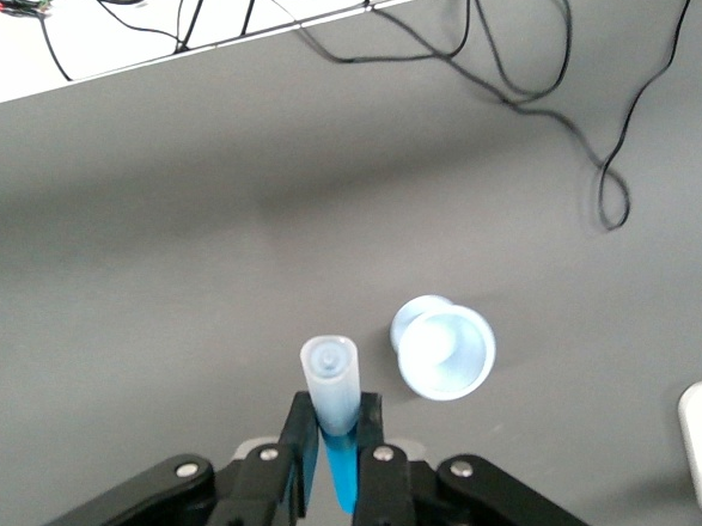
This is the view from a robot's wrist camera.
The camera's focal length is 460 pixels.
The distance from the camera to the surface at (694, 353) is 560 mm.
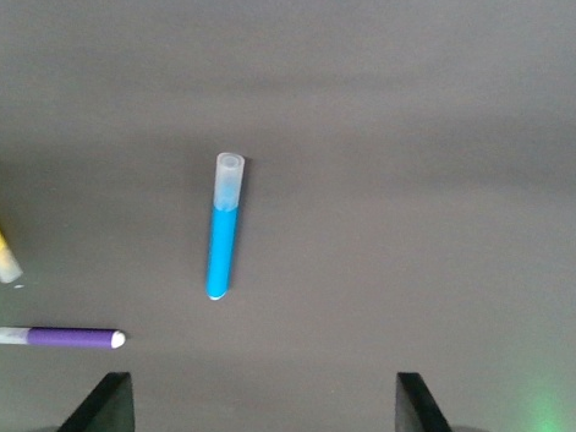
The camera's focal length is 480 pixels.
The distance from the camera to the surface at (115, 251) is 338 mm.
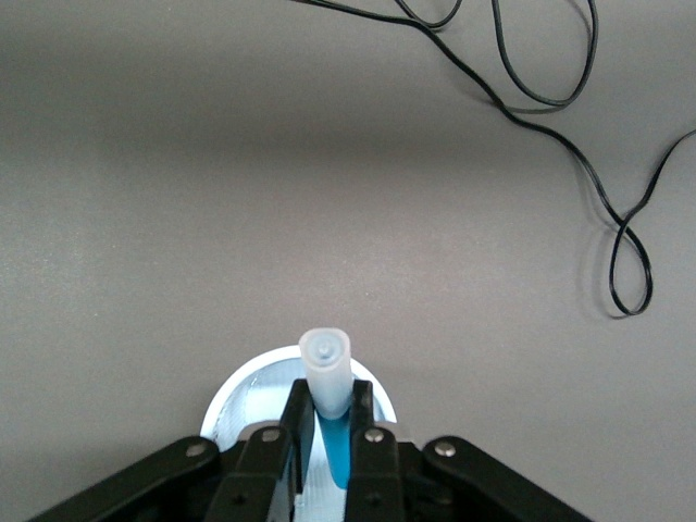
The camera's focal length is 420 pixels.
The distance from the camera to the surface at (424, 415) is 292 mm.
